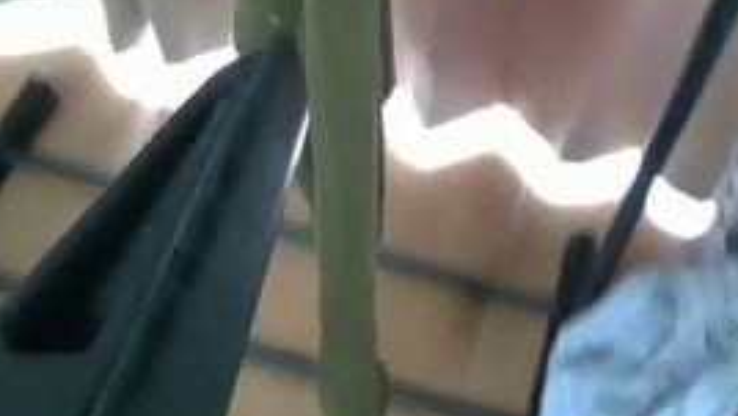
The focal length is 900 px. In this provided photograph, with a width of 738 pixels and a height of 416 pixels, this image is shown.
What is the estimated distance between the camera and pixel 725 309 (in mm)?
564

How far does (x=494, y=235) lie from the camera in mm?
1116

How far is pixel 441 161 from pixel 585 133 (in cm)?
18.8

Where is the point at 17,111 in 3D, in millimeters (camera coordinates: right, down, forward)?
(-409, -120, 1173)

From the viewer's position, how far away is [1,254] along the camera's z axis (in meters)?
1.109

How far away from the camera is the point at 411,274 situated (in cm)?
108.4

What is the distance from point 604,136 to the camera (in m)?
1.112

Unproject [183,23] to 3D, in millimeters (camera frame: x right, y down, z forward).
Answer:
(-222, -229, 1155)

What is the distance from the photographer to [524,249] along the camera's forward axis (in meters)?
1.112

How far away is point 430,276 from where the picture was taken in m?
1.083

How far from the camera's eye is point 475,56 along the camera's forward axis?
108.0 centimetres

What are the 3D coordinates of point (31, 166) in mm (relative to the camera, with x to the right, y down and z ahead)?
(-383, -53, 1150)

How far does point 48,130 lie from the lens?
3.844 ft
